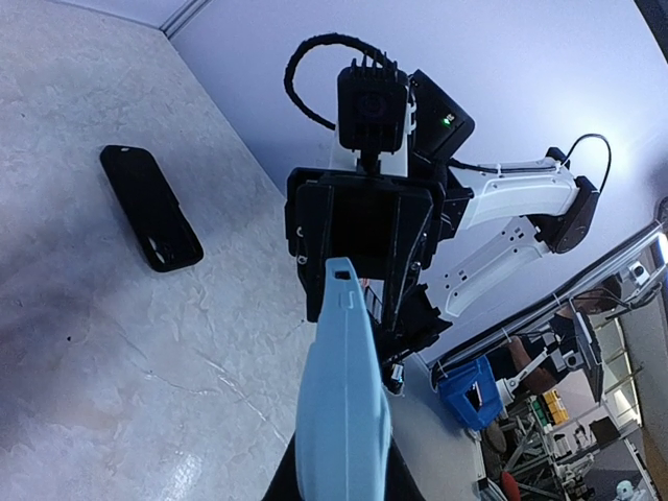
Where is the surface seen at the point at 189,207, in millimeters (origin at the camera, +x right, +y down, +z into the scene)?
(-175, -53, 418)

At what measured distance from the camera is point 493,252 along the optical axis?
54.7 centimetres

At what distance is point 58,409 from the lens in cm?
17.0

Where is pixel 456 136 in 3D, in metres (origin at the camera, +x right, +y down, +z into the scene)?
(0.099, -0.093, 0.279)

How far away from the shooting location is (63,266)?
228 mm

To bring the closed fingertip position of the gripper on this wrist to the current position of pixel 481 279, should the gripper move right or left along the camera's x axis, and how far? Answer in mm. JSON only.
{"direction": "right", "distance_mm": 230}

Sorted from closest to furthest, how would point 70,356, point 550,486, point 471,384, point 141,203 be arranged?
point 70,356
point 141,203
point 471,384
point 550,486

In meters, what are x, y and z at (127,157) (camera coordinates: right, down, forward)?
(-0.223, -0.101, 0.346)

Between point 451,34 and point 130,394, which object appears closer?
point 130,394

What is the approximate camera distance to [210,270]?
0.39 metres

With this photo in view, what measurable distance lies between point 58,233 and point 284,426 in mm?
278

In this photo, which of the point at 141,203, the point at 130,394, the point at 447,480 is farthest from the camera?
the point at 447,480

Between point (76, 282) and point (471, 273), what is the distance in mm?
523

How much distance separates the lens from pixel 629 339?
3.93 metres

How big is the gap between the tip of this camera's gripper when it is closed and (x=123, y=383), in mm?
208

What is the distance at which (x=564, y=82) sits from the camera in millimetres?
604

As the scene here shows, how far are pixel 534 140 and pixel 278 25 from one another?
1.905 feet

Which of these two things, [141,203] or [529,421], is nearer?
[141,203]

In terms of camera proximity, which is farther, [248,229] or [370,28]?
[370,28]

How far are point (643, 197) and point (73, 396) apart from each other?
3.341 ft

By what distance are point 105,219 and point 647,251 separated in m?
1.04

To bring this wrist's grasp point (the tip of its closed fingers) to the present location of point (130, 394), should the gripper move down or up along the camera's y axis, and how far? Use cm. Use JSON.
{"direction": "down", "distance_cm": 5.3}

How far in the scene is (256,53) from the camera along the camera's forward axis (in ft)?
2.27

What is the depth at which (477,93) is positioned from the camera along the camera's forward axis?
2.125ft

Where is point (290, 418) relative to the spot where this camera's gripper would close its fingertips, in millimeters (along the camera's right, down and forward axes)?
(-48, 126, 268)

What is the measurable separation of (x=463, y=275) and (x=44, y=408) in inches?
21.88

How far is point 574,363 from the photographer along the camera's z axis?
31.86 inches
